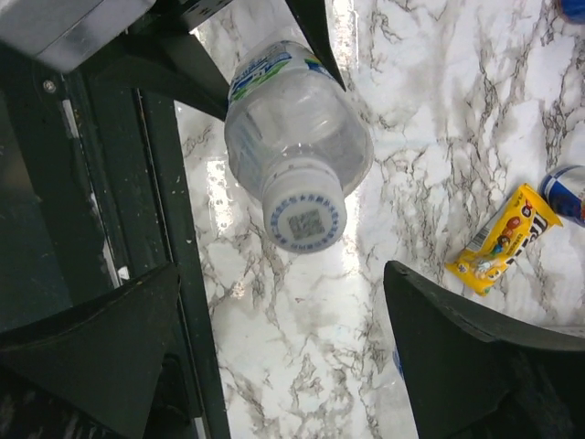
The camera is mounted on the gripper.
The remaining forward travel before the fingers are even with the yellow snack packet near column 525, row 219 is 15.2 centimetres.
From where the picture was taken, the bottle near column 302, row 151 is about 14.2 centimetres away.
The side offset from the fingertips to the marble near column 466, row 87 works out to 17.3 centimetres to the right.
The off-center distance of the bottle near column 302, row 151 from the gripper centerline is 0.9 centimetres to the right.
